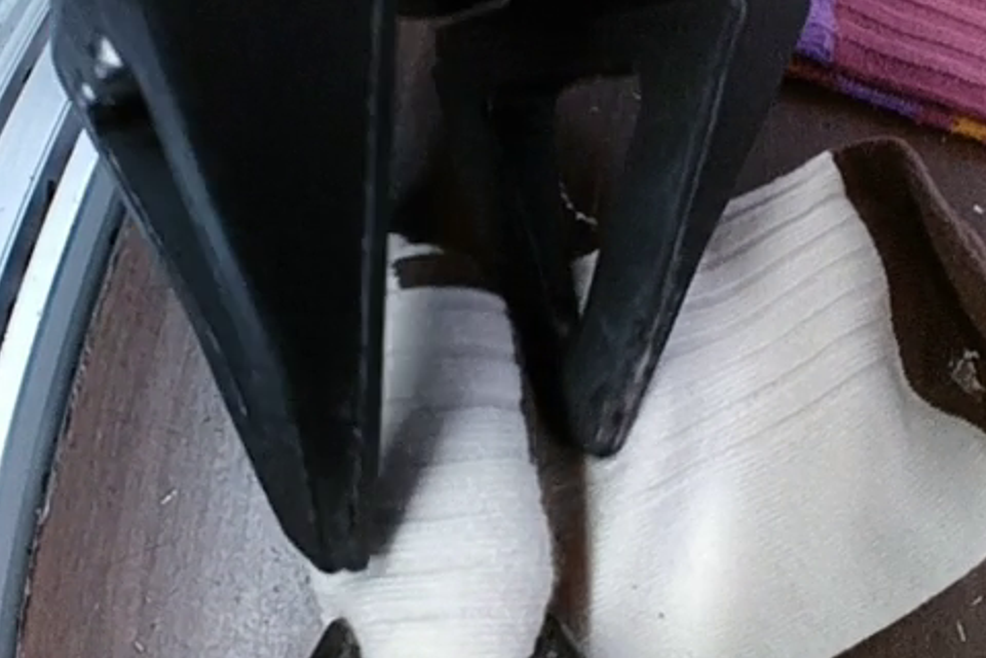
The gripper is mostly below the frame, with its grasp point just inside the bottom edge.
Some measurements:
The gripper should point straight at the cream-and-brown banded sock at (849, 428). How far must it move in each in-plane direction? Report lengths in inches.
Right 2.7 inches; up 0.9 inches.

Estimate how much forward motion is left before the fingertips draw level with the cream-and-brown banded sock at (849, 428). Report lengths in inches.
Approximately 0.8 inches.

